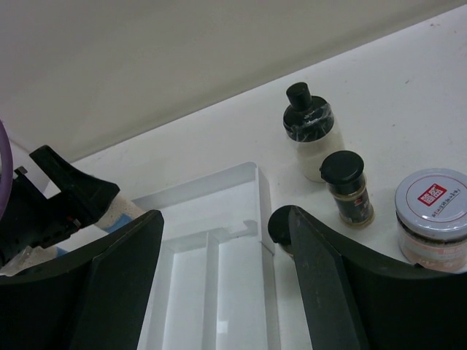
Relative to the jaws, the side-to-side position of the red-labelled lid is 16.0 cm to the right.
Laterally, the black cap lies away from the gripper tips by 4.8 cm to the right.
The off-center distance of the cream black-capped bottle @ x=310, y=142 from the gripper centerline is 9.5 cm to the right.
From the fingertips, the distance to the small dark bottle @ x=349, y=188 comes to 17.2 cm.
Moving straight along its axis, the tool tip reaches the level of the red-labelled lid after 3.6 cm.
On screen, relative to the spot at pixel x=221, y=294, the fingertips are higher.
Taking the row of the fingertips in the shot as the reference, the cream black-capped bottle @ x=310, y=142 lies above it.
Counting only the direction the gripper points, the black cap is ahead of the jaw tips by 5.6 cm.
